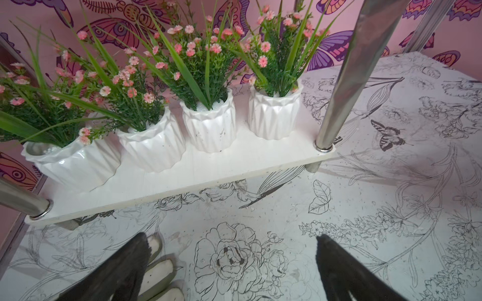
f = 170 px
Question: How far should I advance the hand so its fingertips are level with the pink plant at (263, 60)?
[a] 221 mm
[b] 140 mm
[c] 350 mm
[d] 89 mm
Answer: [b] 140 mm

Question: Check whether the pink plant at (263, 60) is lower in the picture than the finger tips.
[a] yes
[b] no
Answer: [b] no

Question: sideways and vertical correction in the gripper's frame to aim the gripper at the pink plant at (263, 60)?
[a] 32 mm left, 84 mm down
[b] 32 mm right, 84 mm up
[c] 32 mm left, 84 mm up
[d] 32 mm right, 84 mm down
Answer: [b] 32 mm right, 84 mm up

